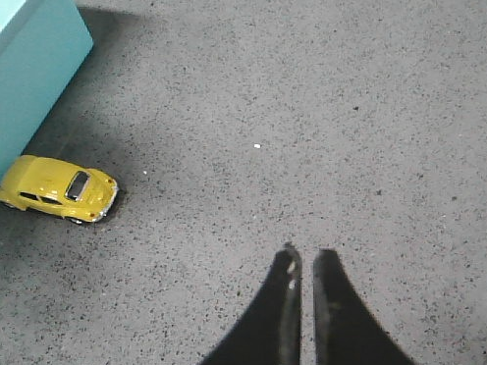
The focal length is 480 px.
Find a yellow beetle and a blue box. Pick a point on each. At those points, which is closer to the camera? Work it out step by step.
Yellow beetle: pixel (65, 189), depth ~ 39.8 cm
Blue box: pixel (36, 37), depth ~ 44.8 cm
Compare the depths: 39.8 < 44.8
Answer: yellow beetle
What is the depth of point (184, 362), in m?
0.346
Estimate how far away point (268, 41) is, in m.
0.514
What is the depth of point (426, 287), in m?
0.354
